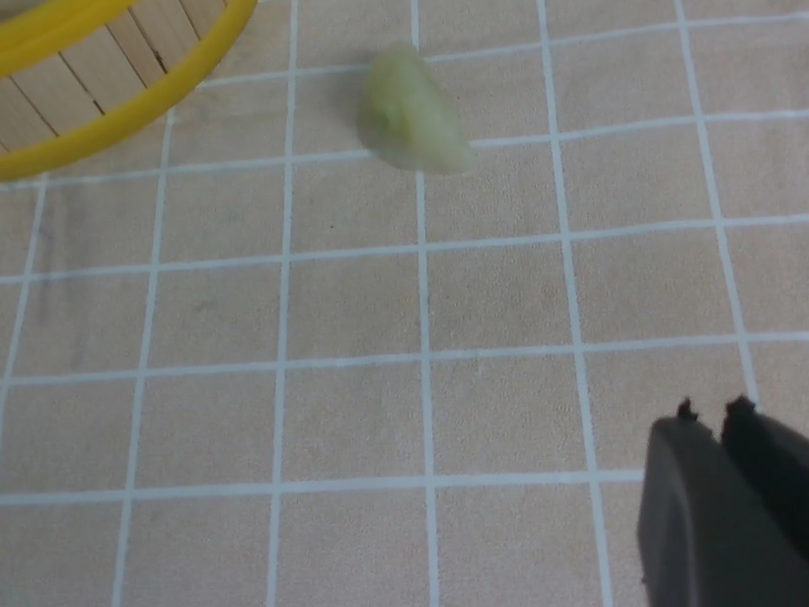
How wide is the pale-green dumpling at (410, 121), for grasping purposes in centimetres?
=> 3.4
